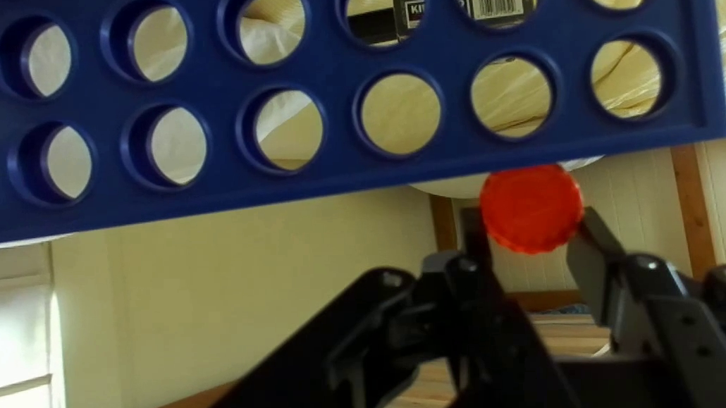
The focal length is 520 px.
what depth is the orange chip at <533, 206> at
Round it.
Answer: 15 centimetres.
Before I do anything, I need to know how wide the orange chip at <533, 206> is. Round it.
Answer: 3 centimetres.
